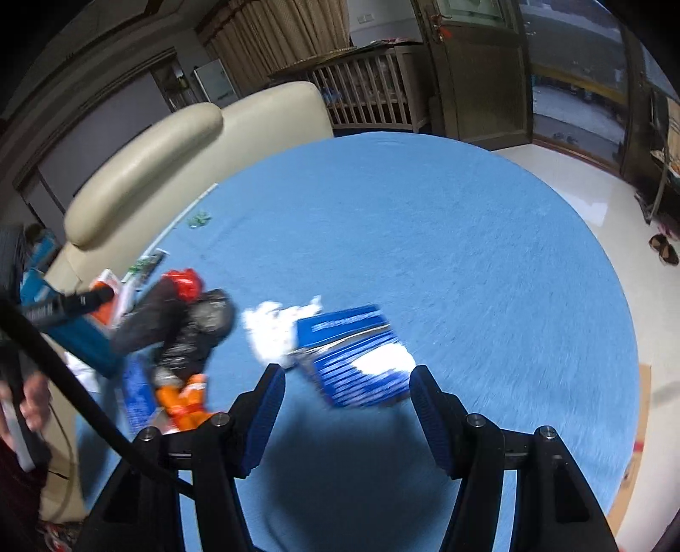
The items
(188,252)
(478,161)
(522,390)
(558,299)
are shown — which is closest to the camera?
(522,390)

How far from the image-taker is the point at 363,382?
0.164 metres

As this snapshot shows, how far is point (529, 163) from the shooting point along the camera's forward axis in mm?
1300

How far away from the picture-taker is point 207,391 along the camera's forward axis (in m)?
0.215

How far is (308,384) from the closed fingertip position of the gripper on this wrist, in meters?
0.078

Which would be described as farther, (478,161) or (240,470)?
(478,161)

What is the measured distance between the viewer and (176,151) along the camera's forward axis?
1.552 ft

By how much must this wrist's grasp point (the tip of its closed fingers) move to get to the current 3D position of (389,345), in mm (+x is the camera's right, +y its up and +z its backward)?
(30, 6, -45)

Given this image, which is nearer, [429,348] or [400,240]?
[429,348]

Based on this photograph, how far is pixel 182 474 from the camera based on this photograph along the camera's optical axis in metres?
0.159

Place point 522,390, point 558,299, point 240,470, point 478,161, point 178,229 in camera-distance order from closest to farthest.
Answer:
point 240,470 → point 522,390 → point 558,299 → point 478,161 → point 178,229

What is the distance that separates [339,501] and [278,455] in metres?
0.058

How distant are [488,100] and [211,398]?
80.91 inches

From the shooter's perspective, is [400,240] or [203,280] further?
[203,280]

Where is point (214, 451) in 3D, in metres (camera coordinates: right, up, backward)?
(-0.038, -0.044, -0.060)

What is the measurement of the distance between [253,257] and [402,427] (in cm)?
26.6

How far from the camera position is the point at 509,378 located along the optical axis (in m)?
0.151

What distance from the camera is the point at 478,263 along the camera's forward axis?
0.217 m

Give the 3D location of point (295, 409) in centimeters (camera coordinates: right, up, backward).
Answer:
(-3.7, -8.4, -18.5)

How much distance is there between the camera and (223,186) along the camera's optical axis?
0.559 m

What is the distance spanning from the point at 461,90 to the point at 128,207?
5.851 feet

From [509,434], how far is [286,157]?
62.8cm

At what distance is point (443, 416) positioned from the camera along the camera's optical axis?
79mm

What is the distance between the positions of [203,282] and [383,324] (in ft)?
0.858

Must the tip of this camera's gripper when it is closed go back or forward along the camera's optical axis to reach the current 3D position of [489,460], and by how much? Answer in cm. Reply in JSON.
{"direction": "back", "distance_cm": 7.4}

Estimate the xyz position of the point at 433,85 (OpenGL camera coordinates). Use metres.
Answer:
(0.543, 1.297, -1.114)

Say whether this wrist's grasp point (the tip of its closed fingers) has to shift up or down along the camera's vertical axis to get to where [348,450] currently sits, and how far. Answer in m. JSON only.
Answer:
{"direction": "down", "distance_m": 0.065}
